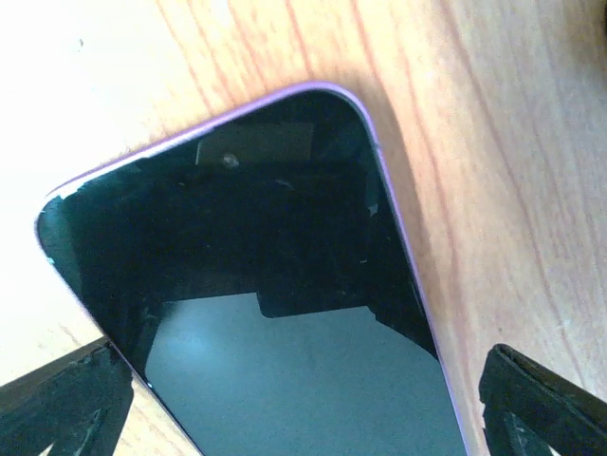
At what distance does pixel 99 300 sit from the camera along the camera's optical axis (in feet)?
0.282

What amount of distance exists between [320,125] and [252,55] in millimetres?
19

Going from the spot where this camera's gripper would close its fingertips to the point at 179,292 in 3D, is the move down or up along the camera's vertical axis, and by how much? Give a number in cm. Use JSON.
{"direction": "up", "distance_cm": 1.7}

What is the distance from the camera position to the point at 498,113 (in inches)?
3.32

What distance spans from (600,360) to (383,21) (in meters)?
0.125

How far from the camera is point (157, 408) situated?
0.346 ft

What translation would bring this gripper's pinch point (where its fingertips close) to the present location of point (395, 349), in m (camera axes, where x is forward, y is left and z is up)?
(0.008, -0.024, -0.002)

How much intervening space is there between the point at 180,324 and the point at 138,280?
1.5cm

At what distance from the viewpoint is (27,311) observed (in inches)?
3.52

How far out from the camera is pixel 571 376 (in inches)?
4.74

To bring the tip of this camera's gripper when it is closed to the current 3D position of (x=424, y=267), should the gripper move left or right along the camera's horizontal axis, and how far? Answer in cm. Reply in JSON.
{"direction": "right", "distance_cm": 3.1}

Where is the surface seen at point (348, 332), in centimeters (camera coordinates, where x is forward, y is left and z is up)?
(9.9, -1.2, -2.8)

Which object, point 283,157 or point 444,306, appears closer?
point 283,157

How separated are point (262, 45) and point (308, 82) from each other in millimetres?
12

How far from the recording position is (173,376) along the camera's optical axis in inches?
3.84

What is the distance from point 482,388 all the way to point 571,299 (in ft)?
0.137

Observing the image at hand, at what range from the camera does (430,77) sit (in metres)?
0.080

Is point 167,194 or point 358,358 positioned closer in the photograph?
point 167,194

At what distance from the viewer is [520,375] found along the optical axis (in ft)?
0.248

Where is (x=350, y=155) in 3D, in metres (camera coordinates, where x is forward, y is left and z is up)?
(0.080, -0.010, 0.015)

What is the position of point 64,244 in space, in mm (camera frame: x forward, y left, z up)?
(80, 52, -4)

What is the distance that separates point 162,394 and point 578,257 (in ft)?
0.396

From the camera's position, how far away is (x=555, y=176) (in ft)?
0.302

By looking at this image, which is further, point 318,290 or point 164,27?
point 318,290

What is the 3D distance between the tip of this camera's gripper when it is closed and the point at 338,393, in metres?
0.022
